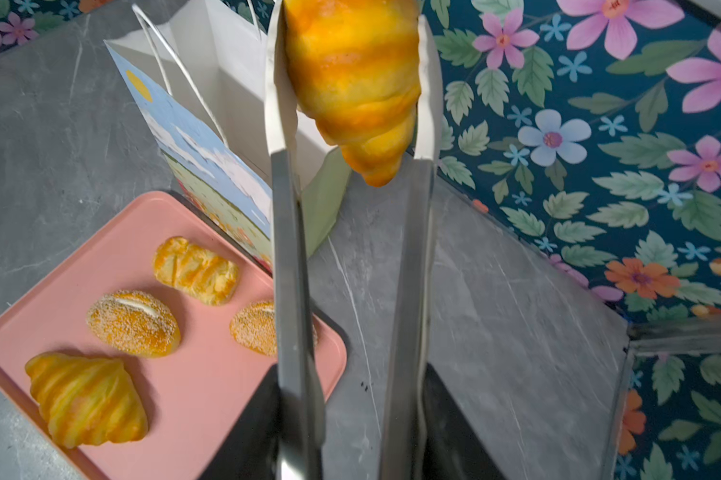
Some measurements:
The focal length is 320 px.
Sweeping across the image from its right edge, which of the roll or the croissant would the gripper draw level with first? The croissant.
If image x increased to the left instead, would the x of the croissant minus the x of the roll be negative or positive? Negative.
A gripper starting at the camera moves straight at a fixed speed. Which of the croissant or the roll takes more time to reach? The roll.
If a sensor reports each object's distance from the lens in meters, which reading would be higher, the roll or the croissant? The roll.
